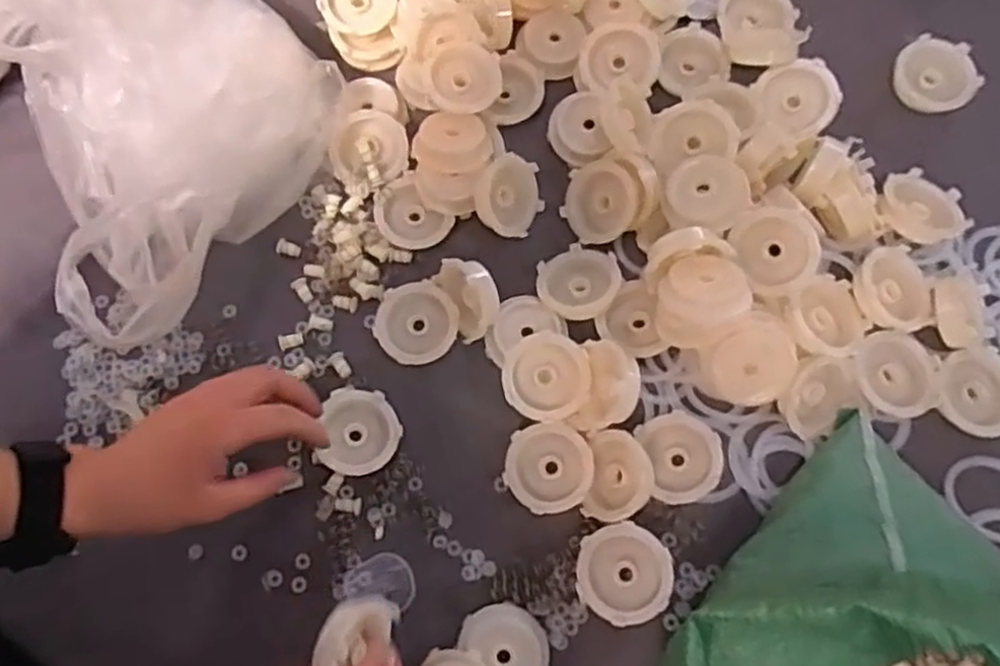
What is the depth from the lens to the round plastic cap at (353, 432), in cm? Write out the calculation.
Opposite edges: (351, 387), (351, 477)
True size parallel to the image plane ≈ 5.8 cm
Size in the image = 477 - 387 = 90 px
Focal length ≈ 770 px
Depth = focal length × true size / size in the image = 770 × 5.8 / 90 = 49.6 cm
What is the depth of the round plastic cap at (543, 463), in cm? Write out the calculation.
Opposite edges: (548, 423), (548, 515)
True size parallel to the image plane ≈ 5.7 cm
Size in the image = 515 - 423 = 92 px
Depth = focal length × true size / size in the image = 770 × 5.7 / 92 = 47.7 cm
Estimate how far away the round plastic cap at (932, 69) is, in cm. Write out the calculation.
Opposite edges: (891, 76), (983, 76)
True size parallel to the image plane ≈ 6.5 cm
Size in the image = 983 - 891 = 92 px
Depth = focal length × true size / size in the image = 770 × 6.5 / 92 = 54.4 cm
